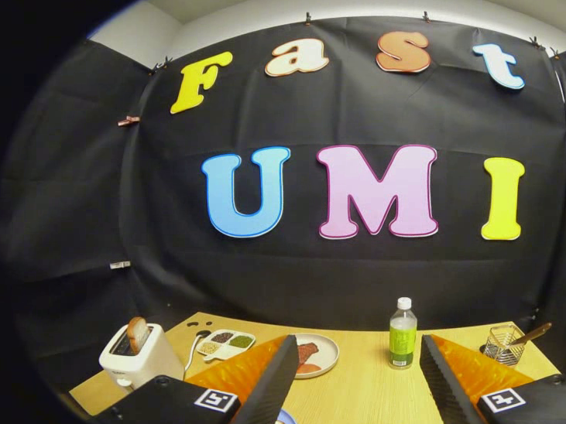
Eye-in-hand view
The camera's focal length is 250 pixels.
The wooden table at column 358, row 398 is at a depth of 36.5 centimetres.
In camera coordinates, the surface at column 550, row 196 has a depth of 51.1 centimetres.
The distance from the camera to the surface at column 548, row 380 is 3.0 centimetres.
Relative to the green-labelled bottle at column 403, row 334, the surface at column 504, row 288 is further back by 14.5 centimetres.
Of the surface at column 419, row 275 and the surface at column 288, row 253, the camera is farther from the surface at column 288, row 253.
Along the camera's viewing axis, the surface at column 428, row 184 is 65.8 centimetres out.
